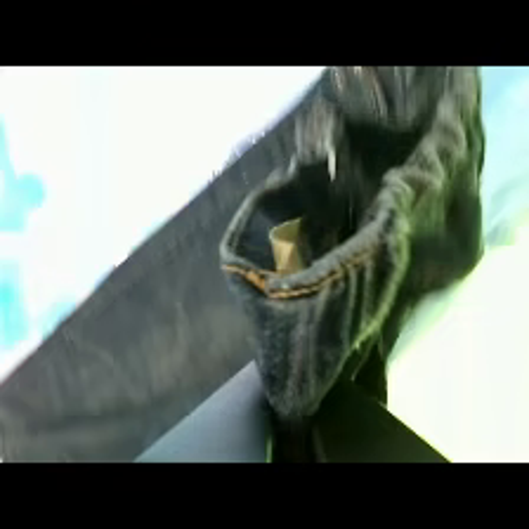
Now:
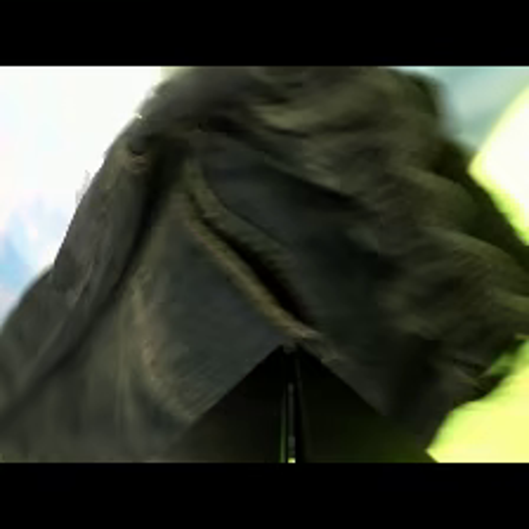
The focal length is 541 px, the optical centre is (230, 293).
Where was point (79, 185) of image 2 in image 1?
[285, 94]
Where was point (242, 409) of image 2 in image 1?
on the gripper
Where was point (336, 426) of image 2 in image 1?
on the gripper
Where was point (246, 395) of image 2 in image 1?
on the gripper
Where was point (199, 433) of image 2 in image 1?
on the gripper
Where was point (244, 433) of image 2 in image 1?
on the gripper
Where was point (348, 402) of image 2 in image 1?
on the gripper
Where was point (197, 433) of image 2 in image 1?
on the gripper
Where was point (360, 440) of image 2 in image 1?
on the gripper
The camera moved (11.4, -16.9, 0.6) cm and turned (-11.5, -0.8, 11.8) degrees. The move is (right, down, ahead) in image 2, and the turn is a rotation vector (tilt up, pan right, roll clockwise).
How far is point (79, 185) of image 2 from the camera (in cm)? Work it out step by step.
Same point in image 1: (285, 94)
Lens distortion: small
Corrected for the turn = (285, 94) rotated by (11.5, 0.8, -11.8) degrees = (240, -50)
Shift in y = -50 − 185 = -235 px
Pixels from centre = -50 − 293 = -343 px
Depth = (focal length × move down − pixels from centre × move ahead) / shift = (541 × (-16.9) − (-343) × 0.6) / (-235) = (-9142.9 − (-205.8)) / (-235) = -8937.1 / (-235) = 38.0 cm
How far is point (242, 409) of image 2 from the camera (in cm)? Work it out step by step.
Same point in image 1: it moves with the camera, so can't triangulate
Depth ≈ 12.0 cm
